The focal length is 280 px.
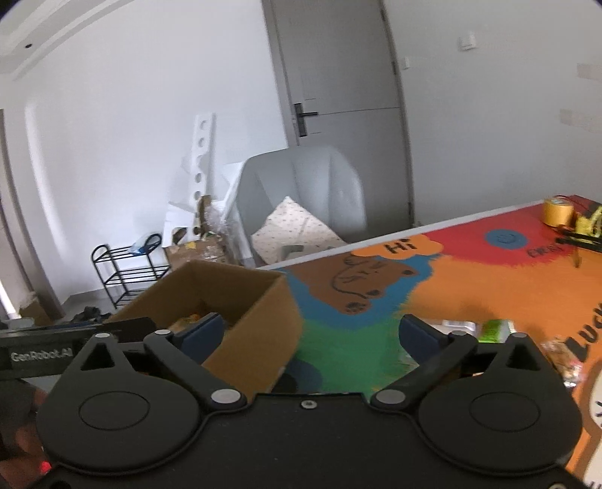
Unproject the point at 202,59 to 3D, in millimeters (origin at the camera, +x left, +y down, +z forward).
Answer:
(718, -1275, 1490)

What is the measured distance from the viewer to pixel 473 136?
118.0cm

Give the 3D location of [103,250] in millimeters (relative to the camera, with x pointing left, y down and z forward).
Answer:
(1694, 18, 1870)

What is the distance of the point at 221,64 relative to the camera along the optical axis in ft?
5.021

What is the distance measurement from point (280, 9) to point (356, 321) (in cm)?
206.6

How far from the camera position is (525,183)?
91.2 centimetres

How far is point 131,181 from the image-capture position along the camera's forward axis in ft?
5.628

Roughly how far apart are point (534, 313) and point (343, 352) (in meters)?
0.259

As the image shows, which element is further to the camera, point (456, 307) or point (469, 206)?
point (469, 206)

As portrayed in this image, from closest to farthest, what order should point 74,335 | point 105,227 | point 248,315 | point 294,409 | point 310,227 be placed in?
point 294,409 → point 74,335 → point 248,315 → point 310,227 → point 105,227

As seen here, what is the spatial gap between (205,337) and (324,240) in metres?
0.938

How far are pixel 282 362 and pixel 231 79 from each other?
1879mm

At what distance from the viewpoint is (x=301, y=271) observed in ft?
1.622

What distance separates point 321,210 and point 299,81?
1.123m

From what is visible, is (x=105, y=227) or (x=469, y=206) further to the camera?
(x=105, y=227)

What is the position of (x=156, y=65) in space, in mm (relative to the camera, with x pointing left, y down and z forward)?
(1061, -1274, 1436)

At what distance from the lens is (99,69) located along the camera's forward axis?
132.4 centimetres

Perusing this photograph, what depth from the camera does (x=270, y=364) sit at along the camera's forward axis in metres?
0.247

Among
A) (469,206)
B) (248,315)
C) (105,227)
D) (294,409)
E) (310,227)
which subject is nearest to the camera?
(294,409)

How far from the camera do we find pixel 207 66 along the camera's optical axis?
4.972 feet

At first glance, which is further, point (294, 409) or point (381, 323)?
point (381, 323)

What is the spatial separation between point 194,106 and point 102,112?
2.515 ft

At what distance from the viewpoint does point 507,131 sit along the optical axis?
3.048 feet
